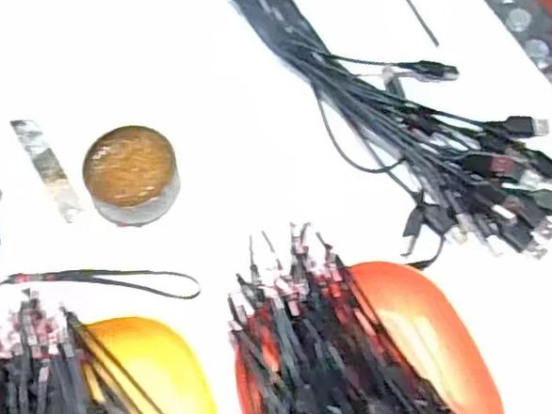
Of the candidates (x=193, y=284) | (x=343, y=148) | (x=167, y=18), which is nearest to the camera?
(x=193, y=284)

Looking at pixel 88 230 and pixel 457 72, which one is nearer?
pixel 88 230

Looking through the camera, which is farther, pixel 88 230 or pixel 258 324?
pixel 88 230

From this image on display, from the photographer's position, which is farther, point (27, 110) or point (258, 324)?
point (27, 110)

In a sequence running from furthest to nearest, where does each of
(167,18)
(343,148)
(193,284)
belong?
(167,18), (343,148), (193,284)

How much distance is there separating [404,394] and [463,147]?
179 millimetres

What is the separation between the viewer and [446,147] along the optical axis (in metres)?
0.416

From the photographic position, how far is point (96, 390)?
13.03 inches

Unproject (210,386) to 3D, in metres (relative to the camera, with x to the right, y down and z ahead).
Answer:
(-0.039, 0.108, 0.352)

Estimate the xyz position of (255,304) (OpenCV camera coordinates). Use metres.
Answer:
(-0.012, 0.057, 0.342)

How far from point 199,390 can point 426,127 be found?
24.0 cm

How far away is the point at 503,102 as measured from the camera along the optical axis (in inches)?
17.27

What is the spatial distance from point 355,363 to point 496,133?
203 mm

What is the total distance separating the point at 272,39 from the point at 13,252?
249mm

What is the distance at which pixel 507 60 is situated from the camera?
457 millimetres

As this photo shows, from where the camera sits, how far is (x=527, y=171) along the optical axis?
1.338ft

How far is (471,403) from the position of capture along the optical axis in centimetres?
33.5

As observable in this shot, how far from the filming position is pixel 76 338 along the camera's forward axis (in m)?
0.338

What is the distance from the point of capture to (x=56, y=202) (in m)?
0.407

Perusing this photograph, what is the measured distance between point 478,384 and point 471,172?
0.468 ft

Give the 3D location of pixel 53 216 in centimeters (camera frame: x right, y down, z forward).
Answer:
(-15.3, 0.7, 40.2)

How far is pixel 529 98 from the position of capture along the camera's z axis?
43.5 cm

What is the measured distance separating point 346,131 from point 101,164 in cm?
17.5
